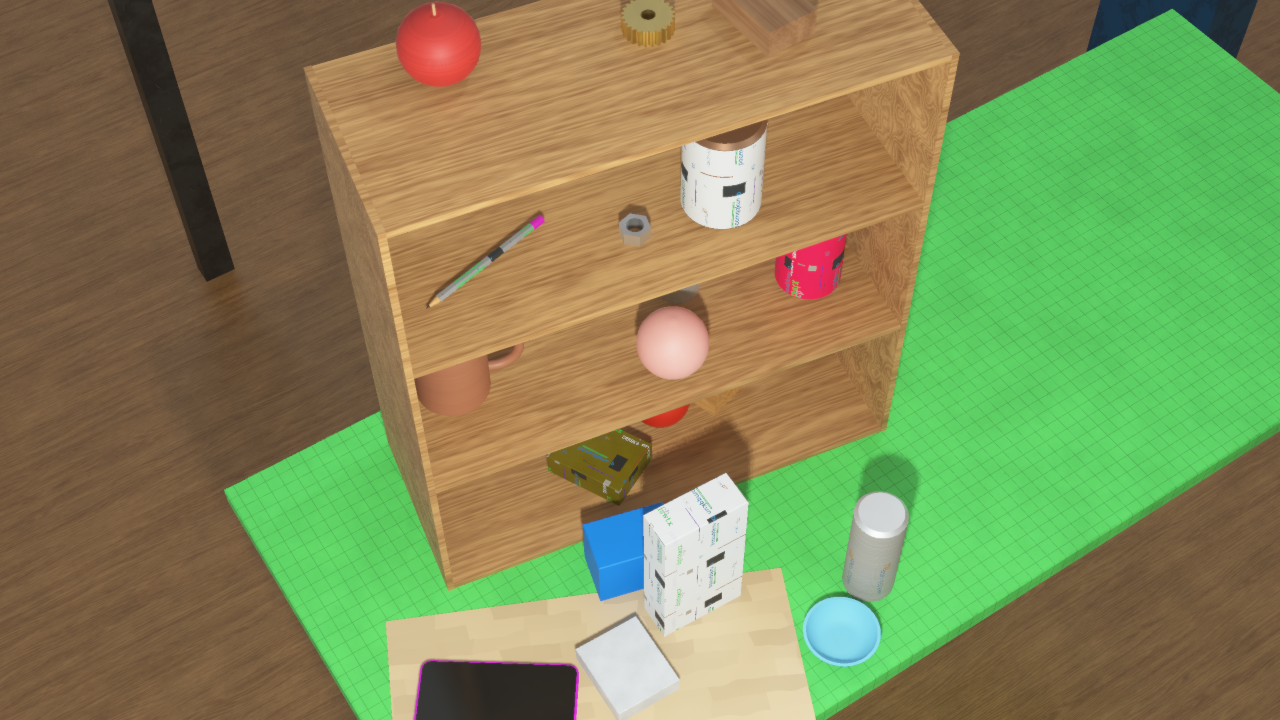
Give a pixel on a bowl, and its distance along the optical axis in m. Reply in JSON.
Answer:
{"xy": [841, 631], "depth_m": 1.688}

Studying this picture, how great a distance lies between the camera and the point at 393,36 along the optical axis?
3548mm

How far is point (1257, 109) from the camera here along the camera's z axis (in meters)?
2.131

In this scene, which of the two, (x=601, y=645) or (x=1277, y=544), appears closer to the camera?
(x=601, y=645)

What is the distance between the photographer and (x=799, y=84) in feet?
4.518

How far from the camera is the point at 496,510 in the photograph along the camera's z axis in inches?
69.81

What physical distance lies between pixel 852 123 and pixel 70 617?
171.4 cm

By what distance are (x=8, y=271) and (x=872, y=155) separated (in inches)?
83.52

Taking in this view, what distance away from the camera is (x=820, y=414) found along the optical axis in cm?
184.5

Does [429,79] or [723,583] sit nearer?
[429,79]

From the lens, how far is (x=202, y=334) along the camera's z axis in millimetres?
3073

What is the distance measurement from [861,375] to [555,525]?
373mm

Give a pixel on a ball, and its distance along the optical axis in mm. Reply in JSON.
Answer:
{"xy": [672, 342], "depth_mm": 1596}

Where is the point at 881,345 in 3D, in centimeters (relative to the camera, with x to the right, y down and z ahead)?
(25.2, -1.5, 175.4)

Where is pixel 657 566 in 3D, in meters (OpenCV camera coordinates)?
(0.017, 0.196, 1.598)

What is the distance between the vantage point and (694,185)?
1487 mm

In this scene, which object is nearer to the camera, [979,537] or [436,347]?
[436,347]

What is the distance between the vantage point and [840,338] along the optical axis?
5.506 feet

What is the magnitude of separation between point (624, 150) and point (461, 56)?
15.0 cm
